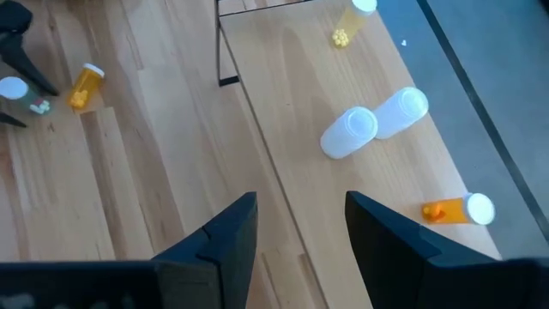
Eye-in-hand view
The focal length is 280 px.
Is the orange bottle at (467, 209) small enough across to fit a 5 cm opening? True or false?
=> True.
The orange bottle at (467, 209) is how far from the camera? (in cm) A rough figure will do. Tell me briefly.
=> It's roughly 23 cm from the lens.
Estimate the white bottle at (353, 129)'s real width, not how big it looks in the image. (in cm) A rough figure will do. Tell me briefly.
=> 3 cm or so.
Give an estimate of the distance between the yellow-filled bottle at (92, 74) and the yellow bottle at (349, 29). (in cm) A rough figure will do. Tell me briefly.
=> Just about 35 cm.
Tell me which of the yellow bottle at (349, 29) and the yellow-filled bottle at (92, 74) is more distant from the lens. Tell me briefly.
=> the yellow-filled bottle
How far off is the white bottle at (353, 129) from whoever took this picture? (in cm) A rough figure will do. Tell me briefly.
=> About 23 cm.
wondering how long the yellow-filled bottle at (92, 74) is
(in cm) A rough figure will do. Tell me briefly.
=> It comes to about 6 cm.
What would the orange bottle at (467, 209) measure tip to tip? (in cm) A rough figure will do. Tell me briefly.
=> 6 cm or so.
